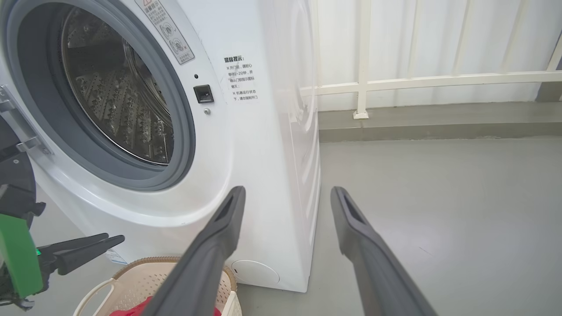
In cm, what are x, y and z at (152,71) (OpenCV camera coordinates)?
(-16.2, -13.3, 27.1)

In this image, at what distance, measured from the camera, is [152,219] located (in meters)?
0.462

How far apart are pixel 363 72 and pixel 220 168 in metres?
0.967

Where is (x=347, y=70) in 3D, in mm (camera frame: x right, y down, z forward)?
(337, -529, 1075)

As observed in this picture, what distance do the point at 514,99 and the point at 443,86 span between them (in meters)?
0.376

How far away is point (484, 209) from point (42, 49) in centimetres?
109.5

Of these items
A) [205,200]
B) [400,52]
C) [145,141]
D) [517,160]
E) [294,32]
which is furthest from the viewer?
[400,52]

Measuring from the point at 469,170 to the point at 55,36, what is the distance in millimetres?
1189

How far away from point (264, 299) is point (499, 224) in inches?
26.21

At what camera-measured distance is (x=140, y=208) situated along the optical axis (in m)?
0.463

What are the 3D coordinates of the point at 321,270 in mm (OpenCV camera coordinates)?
(106, 242, 549)

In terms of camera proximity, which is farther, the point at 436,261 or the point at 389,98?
the point at 389,98

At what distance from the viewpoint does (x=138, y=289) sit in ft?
1.593

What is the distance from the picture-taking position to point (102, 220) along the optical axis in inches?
19.45

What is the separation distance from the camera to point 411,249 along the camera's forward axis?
55.9 centimetres

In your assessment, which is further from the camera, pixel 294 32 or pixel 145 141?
pixel 145 141

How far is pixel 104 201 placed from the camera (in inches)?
18.62

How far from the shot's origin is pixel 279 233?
1.236 ft

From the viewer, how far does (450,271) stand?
0.494 meters

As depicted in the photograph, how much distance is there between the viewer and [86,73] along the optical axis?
0.482 meters

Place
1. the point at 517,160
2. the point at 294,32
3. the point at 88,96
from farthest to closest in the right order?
1. the point at 517,160
2. the point at 88,96
3. the point at 294,32

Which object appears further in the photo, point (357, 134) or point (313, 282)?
point (357, 134)

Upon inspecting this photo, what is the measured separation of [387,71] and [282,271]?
107.7 cm
